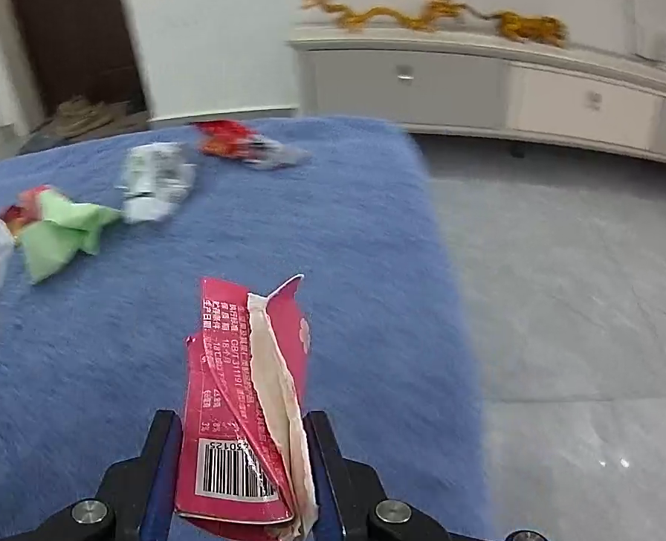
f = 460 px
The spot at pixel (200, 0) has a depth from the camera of 53 inches.
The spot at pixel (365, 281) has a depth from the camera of 11 inches.
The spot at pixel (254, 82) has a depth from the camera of 61 inches.
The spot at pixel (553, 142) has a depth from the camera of 53 inches.
